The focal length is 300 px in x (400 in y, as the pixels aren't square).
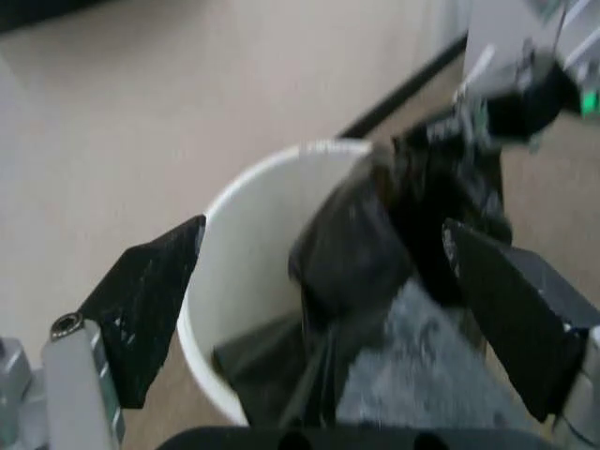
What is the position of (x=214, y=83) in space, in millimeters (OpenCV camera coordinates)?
(-148, -187, 530)

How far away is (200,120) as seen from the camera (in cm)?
53.4

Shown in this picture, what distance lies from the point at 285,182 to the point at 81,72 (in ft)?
0.996

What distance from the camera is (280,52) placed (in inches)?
23.53

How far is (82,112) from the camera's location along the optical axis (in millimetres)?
421

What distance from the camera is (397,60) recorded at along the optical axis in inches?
33.54

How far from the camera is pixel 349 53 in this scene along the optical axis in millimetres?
722

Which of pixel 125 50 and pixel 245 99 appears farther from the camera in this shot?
pixel 245 99

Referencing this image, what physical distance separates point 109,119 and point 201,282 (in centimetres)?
29.1

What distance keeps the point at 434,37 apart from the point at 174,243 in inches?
41.63

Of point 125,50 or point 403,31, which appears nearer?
point 125,50

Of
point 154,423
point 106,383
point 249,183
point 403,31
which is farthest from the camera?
point 403,31

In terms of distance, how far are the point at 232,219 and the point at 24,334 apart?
0.387 metres

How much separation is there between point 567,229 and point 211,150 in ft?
2.355

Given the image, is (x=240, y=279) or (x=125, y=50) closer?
(x=240, y=279)

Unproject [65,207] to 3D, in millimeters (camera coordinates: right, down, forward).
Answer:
(-342, -20, 441)

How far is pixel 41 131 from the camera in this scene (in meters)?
0.398

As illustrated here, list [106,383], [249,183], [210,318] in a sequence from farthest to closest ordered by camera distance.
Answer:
[249,183]
[210,318]
[106,383]

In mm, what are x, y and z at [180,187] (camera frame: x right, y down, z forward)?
(-214, -53, 548)

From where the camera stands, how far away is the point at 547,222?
63.2cm

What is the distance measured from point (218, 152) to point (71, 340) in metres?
0.532

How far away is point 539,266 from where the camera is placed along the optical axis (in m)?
0.087

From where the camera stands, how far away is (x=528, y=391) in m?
0.084
